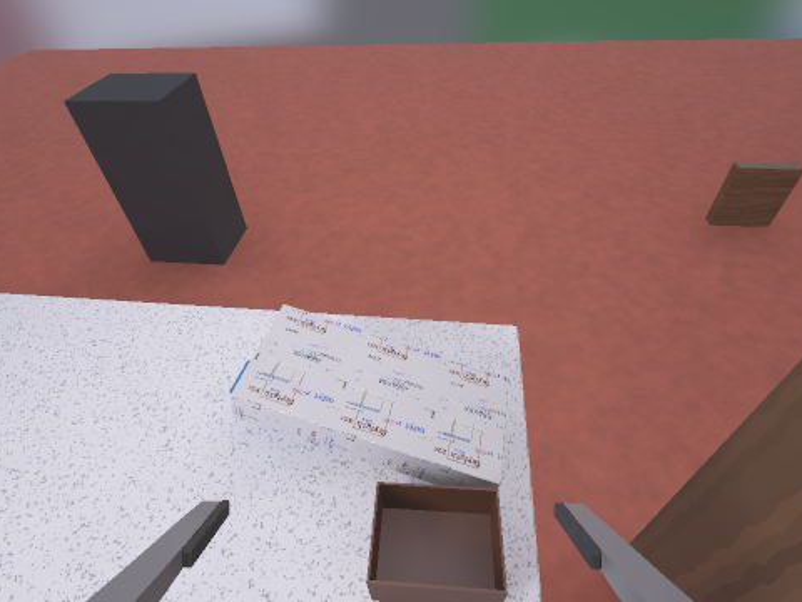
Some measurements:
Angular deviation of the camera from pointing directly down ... 46°
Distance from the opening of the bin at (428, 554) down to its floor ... 5.0 cm
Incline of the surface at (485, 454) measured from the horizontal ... 15°
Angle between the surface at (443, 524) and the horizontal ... 0°
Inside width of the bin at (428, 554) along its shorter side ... 7.0 cm
